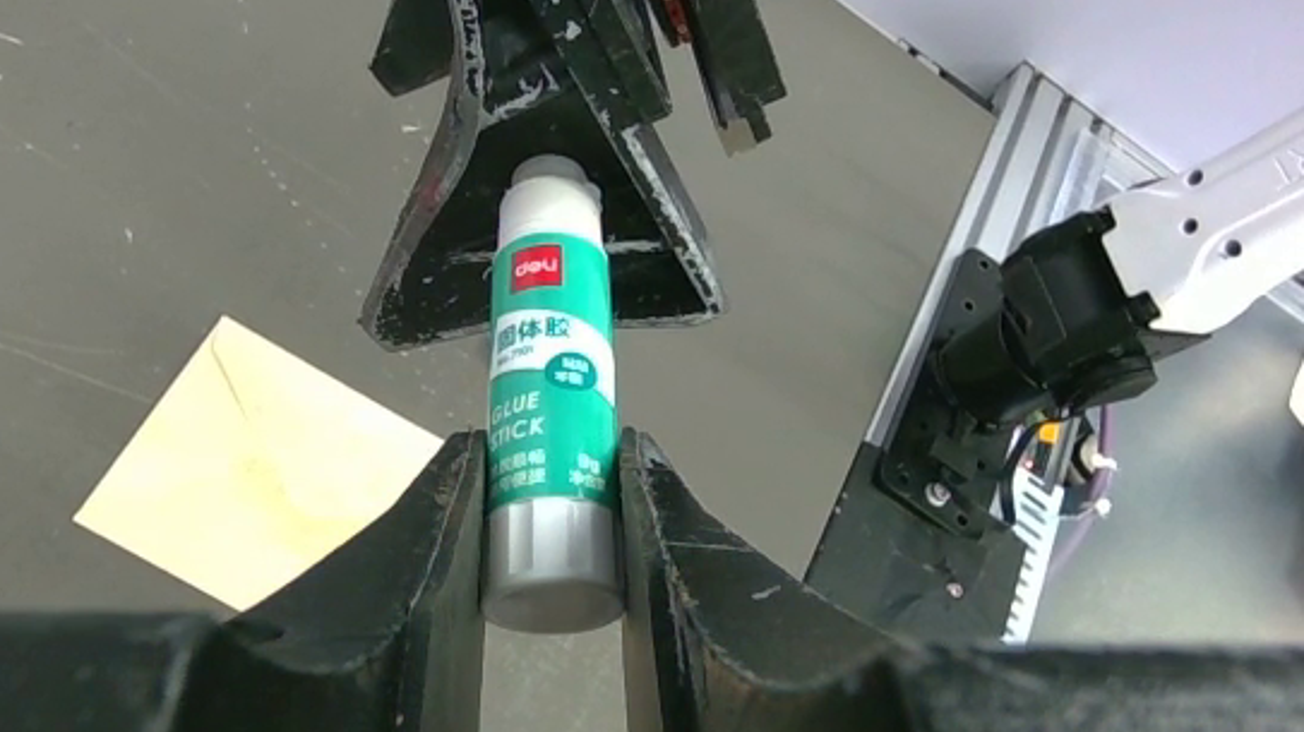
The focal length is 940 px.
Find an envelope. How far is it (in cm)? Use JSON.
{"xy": [260, 464], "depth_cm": 42.1}
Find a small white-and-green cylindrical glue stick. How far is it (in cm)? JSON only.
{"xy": [548, 560], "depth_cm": 12.6}
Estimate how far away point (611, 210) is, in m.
0.173
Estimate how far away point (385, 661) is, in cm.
6.4
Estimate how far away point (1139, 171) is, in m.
0.733
